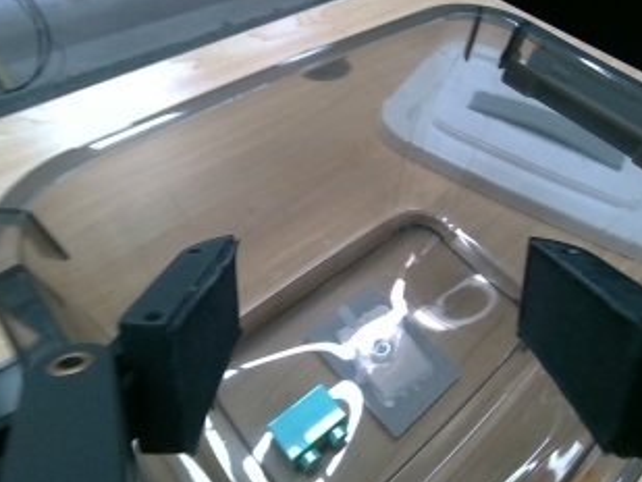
In the comparison between pixel (30,140) and the small teal brick at pixel (310,429), the closer to the camera is the small teal brick at pixel (310,429).
From the camera's viewpoint, the farther of pixel (30,210) and pixel (109,227) is pixel (109,227).
The range from the camera to pixel (437,356) is 24.1 centimeters.
Pixel (169,21) lies at roughly 166.1 centimeters from the camera.
